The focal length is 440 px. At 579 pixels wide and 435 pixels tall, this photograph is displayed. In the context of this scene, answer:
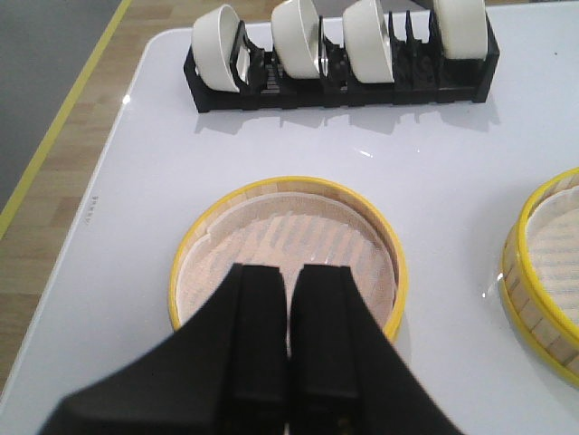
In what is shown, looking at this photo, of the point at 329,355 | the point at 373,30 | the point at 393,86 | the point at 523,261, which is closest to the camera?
the point at 329,355

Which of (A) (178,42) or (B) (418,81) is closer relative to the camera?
(B) (418,81)

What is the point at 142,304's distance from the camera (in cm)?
47.7

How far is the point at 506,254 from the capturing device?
17.06 inches

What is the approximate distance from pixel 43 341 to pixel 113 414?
0.478 m

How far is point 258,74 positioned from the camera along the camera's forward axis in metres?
0.652

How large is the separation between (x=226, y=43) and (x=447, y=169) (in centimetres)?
33.2

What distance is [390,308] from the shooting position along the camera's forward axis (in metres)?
0.403

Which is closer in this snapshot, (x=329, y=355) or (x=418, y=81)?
(x=329, y=355)

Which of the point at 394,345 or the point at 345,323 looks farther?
the point at 394,345

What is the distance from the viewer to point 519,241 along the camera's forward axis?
1.304 ft

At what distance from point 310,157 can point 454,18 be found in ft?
0.783

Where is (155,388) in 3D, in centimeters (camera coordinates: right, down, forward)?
(-2.0, 2.9, 6.7)

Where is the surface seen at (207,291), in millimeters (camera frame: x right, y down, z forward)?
(-85, 96, 456)

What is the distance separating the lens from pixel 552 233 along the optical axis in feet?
1.431

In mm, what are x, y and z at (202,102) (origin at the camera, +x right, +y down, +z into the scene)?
(-127, -136, 638)

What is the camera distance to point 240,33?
2.104 feet

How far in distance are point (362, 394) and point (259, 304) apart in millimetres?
32

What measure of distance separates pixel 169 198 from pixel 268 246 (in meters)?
0.155

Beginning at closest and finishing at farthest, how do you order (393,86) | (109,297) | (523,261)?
(523,261) < (109,297) < (393,86)

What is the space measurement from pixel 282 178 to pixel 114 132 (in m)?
0.297

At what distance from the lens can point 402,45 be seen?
25.73 inches

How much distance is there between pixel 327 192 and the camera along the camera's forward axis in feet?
1.591
